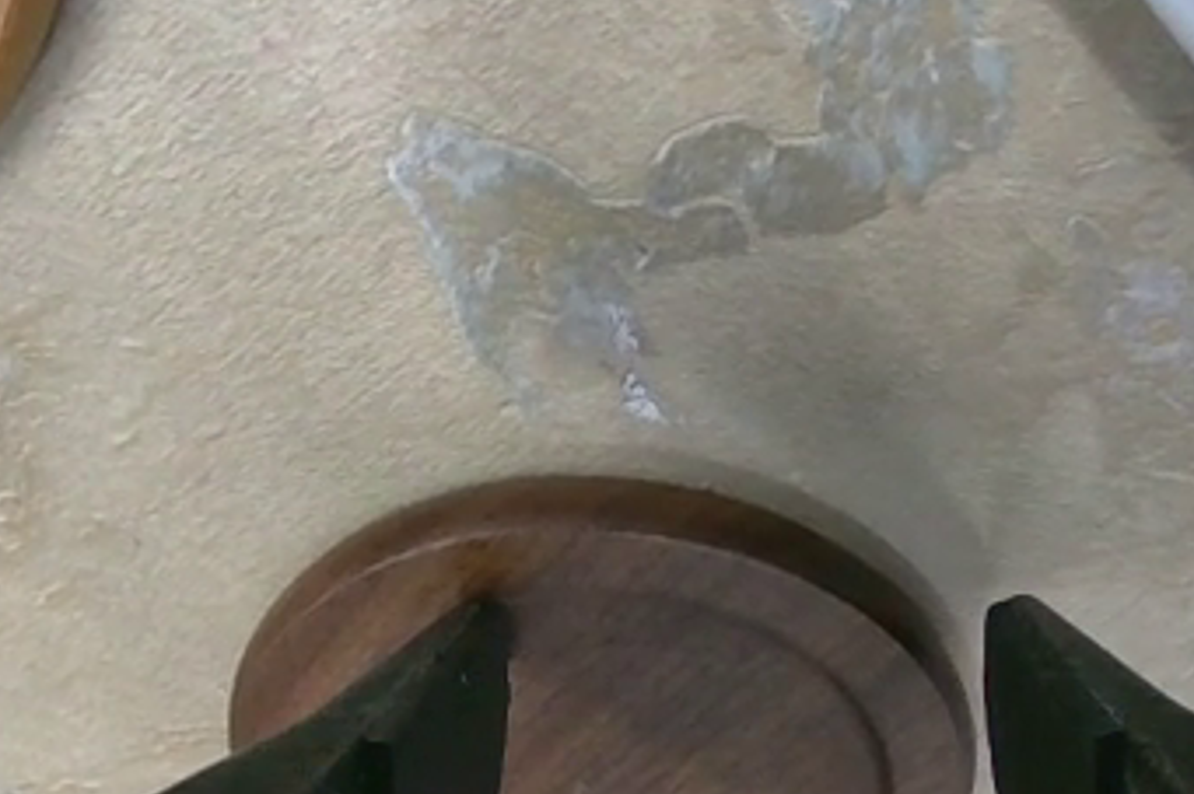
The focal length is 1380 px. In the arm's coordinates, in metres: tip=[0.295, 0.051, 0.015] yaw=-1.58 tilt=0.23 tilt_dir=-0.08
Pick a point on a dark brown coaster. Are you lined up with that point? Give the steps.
Dark brown coaster: pixel (628, 739)
Spot straight below the gripper: (744, 622)
Offset right in the picture ≈ -0.014 m
Offset up in the picture ≈ -0.019 m
Picture right, in the arm's axes = (cos(yaw), sin(yaw)) = (cos(-1.58), sin(-1.58)) = (-0.009, -1.000)
Picture up, in the arm's axes = (-sin(yaw), cos(yaw)) = (1.000, -0.009)
Move = offset right × picture right + offset up × picture up = -0.014 × (-0.009, -1.000) + (-0.019) × (1.000, -0.009) = (-0.019, 0.014) m
Goal = tip + move = (0.295, 0.051) + (-0.019, 0.014) = (0.276, 0.065) m
Distance to move = √((-0.019)² + 0.014²) = 0.024 m
Lined up (within 0.02 m)? 0.024 ≥ 0.02, so no
